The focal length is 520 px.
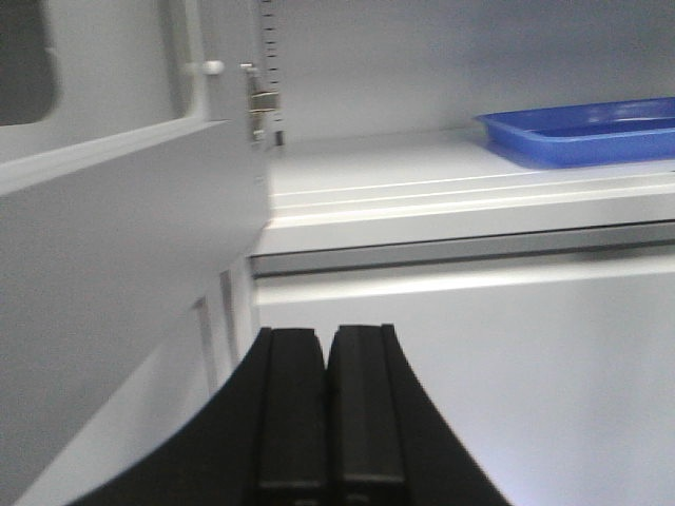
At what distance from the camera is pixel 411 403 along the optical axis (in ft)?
0.28

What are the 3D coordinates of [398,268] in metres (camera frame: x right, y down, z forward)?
(0.065, 0.034, 0.461)

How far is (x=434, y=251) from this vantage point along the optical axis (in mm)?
452

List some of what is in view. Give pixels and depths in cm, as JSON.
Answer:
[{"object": "open door", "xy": [117, 212], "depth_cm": 19.8}]

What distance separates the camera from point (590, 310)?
18.36 inches

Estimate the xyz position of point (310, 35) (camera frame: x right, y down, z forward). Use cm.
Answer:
(-2.3, -30.5, 81.6)

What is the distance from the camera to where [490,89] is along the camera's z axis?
845 millimetres

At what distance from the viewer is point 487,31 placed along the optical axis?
0.82 meters

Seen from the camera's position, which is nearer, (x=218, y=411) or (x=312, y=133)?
(x=218, y=411)

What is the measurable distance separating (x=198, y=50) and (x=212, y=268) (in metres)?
0.13

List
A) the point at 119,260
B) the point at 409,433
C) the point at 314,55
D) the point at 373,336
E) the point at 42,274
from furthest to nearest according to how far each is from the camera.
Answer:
the point at 314,55 → the point at 119,260 → the point at 42,274 → the point at 373,336 → the point at 409,433

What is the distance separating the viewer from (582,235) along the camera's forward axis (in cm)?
45.7

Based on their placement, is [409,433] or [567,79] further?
[567,79]

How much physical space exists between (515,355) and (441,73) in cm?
51.6

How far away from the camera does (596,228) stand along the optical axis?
459 mm

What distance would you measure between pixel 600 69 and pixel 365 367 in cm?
90.3

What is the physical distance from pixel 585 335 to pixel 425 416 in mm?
452

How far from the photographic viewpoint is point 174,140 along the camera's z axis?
0.26 metres
